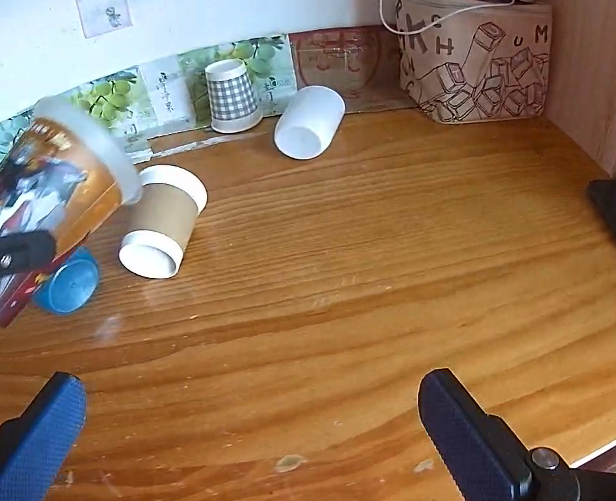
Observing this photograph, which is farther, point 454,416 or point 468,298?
point 468,298

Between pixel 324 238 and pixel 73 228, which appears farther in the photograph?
pixel 324 238

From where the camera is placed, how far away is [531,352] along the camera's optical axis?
0.25 metres

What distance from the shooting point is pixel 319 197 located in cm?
39.4

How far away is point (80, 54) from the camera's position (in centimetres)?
44.5

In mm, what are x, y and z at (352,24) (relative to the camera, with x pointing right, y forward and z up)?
(72, 501, 317)

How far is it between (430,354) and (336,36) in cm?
44.5

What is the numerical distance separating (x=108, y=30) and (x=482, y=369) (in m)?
0.57

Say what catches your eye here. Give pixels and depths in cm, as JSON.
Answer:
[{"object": "brown-sleeved cup", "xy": [163, 222], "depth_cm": 31.1}, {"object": "patterned box", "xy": [475, 61], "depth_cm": 41.7}, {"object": "white cup", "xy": [309, 121], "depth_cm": 41.0}, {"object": "checked cup", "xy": [233, 97], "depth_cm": 47.5}]

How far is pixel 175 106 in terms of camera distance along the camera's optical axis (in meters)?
0.54

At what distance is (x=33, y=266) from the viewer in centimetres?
15.1

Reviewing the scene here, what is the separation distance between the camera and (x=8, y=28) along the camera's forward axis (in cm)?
38.2

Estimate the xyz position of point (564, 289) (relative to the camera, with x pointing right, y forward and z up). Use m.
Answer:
(0.217, 0.287, -0.031)

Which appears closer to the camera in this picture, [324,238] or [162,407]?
[162,407]

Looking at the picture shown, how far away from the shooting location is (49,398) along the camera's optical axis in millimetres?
81

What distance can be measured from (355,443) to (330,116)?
0.33 metres

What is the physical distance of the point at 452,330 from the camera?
0.28 m

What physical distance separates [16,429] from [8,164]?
0.16 metres
